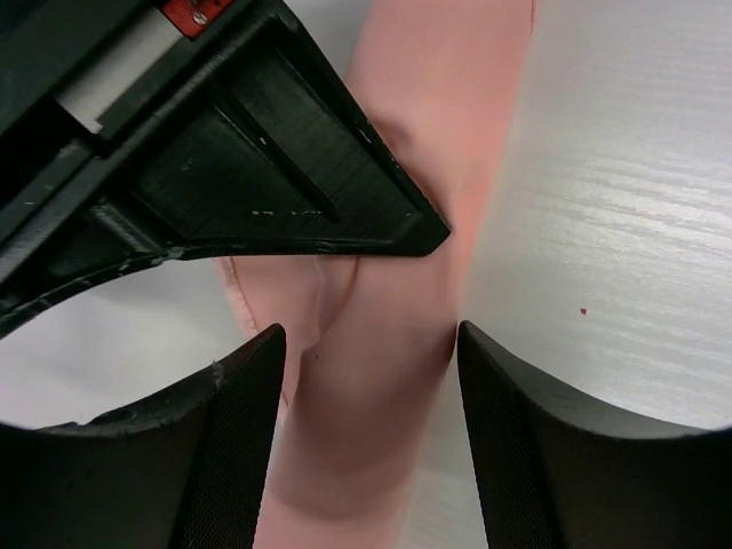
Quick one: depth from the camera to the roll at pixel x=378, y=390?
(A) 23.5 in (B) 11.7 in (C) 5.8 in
C
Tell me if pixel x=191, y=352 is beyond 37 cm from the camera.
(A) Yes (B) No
B
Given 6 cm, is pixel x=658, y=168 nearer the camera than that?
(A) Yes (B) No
B
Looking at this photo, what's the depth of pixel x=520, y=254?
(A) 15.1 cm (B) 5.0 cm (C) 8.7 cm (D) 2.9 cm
A
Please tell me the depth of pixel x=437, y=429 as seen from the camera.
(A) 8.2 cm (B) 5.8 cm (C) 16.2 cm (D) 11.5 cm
C
